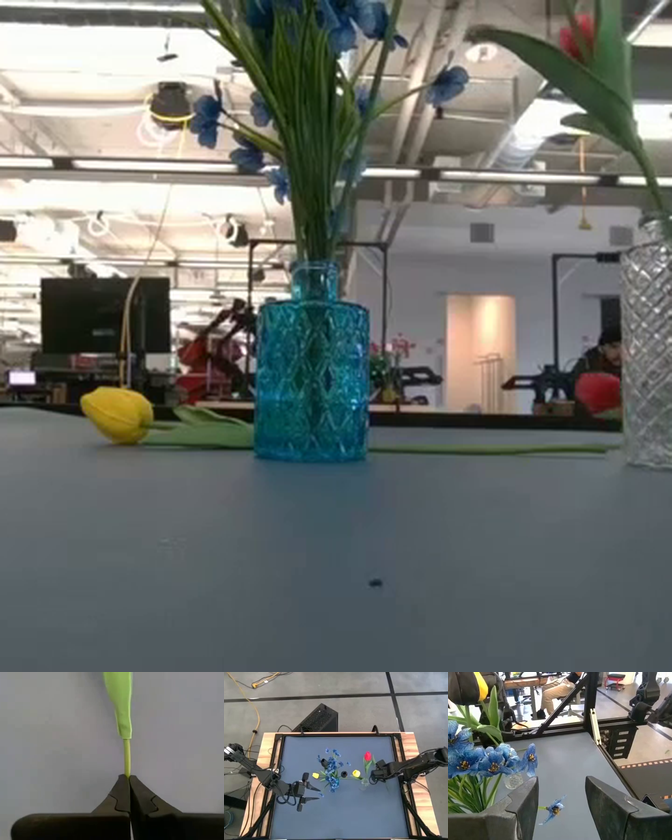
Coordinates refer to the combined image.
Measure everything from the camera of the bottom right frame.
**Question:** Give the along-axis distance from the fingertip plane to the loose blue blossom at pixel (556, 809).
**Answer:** Close to 0.8 centimeters.

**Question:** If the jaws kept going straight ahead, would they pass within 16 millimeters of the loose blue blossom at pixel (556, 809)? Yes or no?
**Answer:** no

